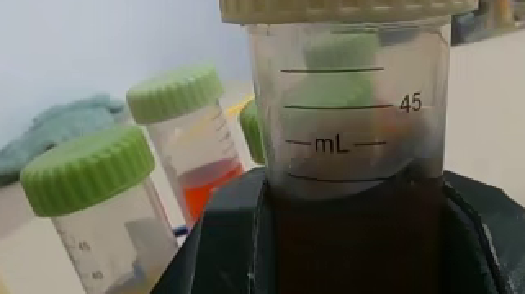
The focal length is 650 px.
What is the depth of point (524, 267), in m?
0.069
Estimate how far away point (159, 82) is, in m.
0.234
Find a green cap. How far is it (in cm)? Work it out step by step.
Pixel: (89, 169)
Endpoints: (27, 195), (147, 147)
Span in the image = √((147 − 27)² + (195 − 147)²) = 129 px
Actual span ≈ 3.2 cm
Distance = focal length × actual span / span in the image = 650 × 3.2 / 129 = 16.1 cm
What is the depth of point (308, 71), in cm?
7.8
